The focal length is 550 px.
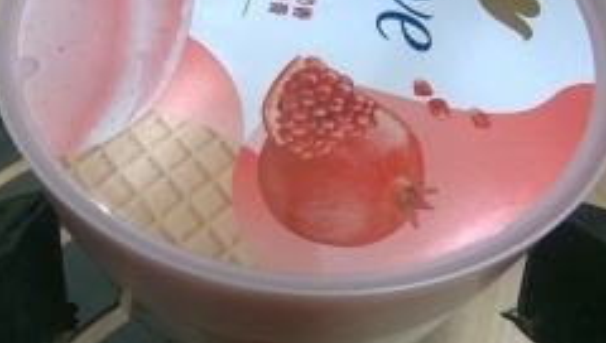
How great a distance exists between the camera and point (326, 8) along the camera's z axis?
8.0cm

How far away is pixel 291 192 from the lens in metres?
0.065

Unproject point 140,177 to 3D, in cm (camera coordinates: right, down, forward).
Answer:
(-2.0, 0.1, 6.5)

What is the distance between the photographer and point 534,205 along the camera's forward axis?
0.218ft

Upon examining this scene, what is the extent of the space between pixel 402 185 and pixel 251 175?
0.059 ft

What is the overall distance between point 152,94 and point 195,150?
0.010 meters

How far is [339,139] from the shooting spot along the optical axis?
6.9cm

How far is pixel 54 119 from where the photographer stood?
6.8 cm

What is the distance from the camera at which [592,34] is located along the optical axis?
8.1 cm

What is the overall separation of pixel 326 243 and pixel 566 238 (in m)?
0.039

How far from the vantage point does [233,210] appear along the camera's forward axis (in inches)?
2.50

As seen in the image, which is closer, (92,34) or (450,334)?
(92,34)

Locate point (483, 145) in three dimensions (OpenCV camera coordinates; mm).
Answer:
(22, -3, 70)

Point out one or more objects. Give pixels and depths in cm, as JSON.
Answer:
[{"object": "tub", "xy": [301, 112], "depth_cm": 7.0}]

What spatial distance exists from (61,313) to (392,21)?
0.069m

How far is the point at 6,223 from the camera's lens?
7.7cm

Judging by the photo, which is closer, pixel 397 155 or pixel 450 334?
pixel 397 155
